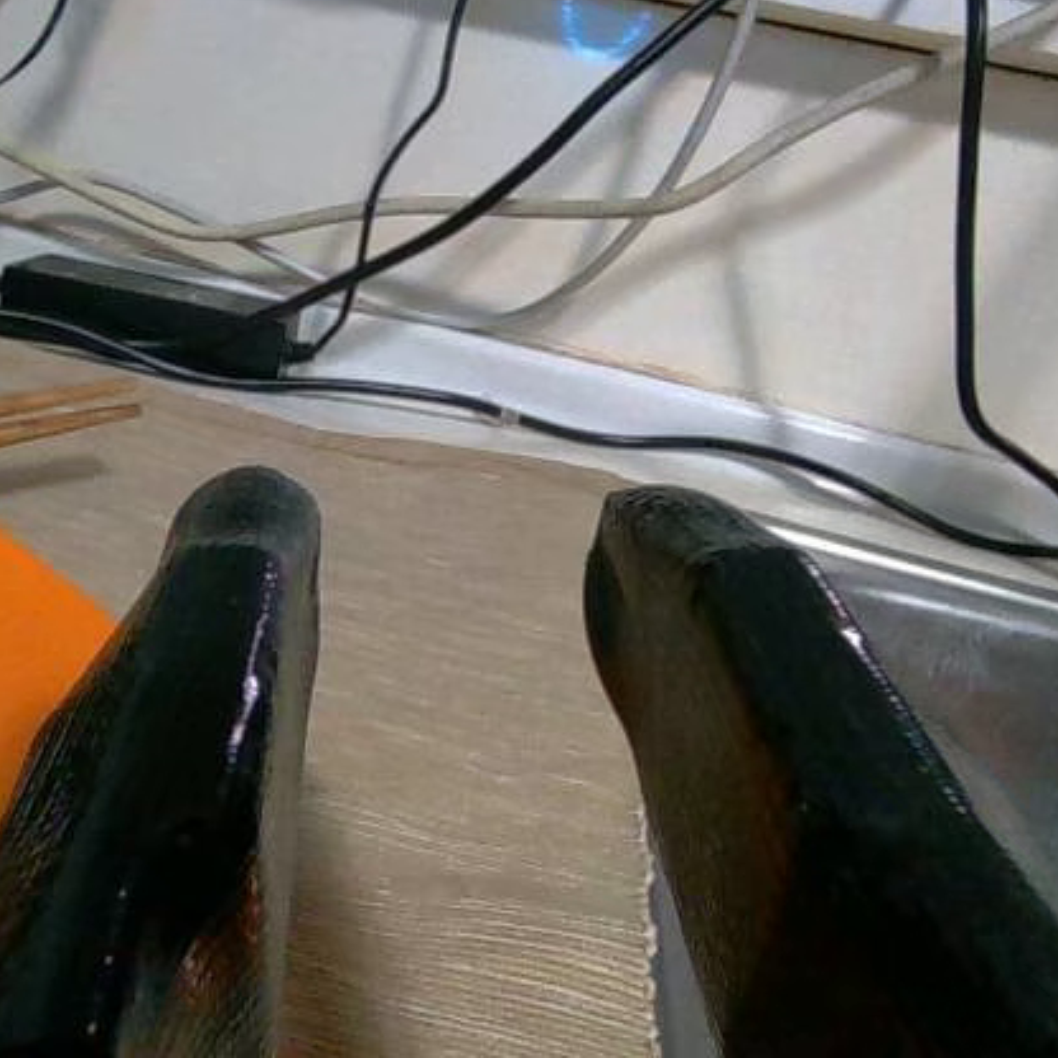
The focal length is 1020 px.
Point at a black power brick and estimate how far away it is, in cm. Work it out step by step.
Position in the image: (156, 314)
Endpoints: (1, 285), (293, 347)
Size in pixels = √((293 - 1)² + (347 - 285)²) = 299 px
Physical size ≈ 14.2 cm
Depth = focal length × physical size / size in pixels = 1020 × 14.2 / 299 = 48.4 cm
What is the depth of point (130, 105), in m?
0.52
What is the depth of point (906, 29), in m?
0.42
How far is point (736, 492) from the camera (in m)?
0.47
